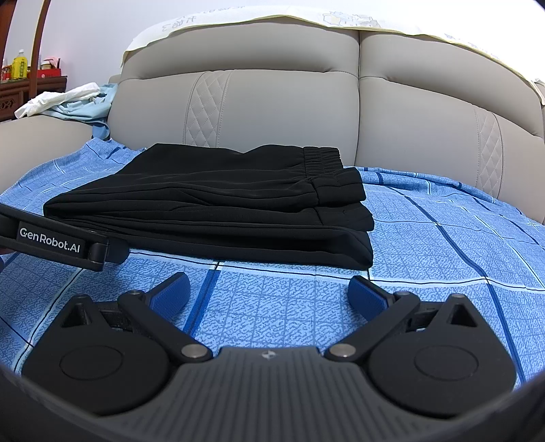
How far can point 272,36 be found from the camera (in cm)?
47.4

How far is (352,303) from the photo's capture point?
0.403 ft

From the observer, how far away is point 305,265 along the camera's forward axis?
15.8 centimetres

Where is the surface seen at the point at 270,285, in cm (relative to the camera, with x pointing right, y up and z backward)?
(-0.1, -3.6, -14.1)

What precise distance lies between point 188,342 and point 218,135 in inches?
19.67

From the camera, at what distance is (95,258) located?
0.345 ft

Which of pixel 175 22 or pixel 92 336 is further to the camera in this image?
pixel 175 22

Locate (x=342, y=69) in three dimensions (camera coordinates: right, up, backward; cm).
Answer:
(15.8, 34.3, -48.4)

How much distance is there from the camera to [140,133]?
1.762 feet

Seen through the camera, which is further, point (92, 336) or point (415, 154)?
point (415, 154)

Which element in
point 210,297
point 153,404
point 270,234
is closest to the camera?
point 153,404

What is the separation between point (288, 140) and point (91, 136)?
54.5 centimetres

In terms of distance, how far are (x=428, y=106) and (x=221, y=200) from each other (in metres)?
0.51

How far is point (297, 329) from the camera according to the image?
4.47 inches

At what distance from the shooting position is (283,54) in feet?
1.59

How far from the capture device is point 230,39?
0.49m

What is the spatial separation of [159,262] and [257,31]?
57.4 cm

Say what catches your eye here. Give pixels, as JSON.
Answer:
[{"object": "waistband", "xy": [324, 160]}, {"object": "pants", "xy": [211, 207]}]
